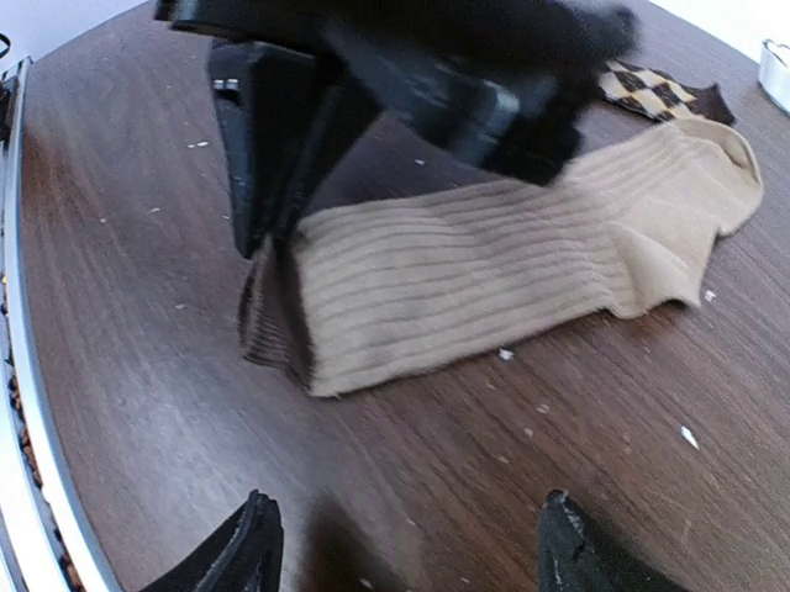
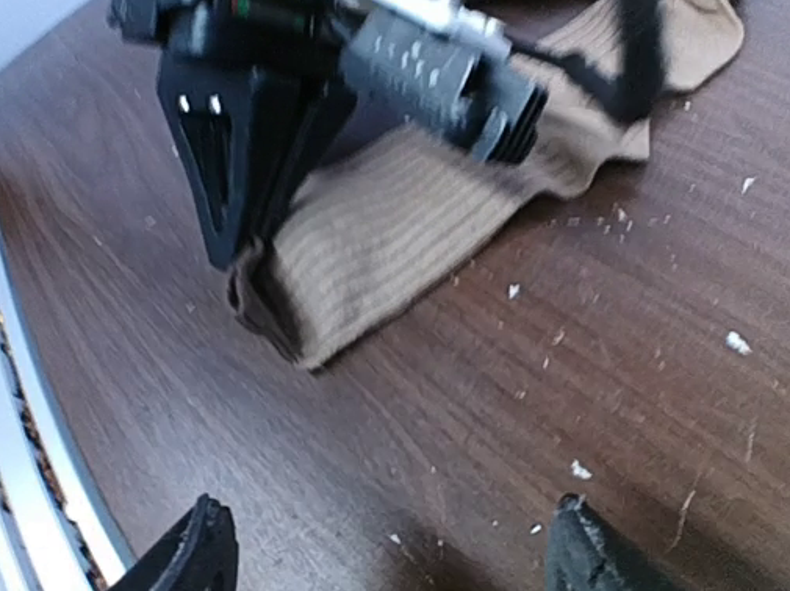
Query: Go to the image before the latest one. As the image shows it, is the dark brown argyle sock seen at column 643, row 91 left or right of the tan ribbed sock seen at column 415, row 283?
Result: right
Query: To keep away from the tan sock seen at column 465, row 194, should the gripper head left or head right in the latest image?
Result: left
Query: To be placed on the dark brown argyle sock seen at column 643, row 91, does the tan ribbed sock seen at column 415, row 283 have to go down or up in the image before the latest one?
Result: up
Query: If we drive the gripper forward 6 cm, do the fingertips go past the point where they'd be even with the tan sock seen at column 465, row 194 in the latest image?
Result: no
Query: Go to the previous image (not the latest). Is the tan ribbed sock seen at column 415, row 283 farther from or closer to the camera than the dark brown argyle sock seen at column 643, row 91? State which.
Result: closer
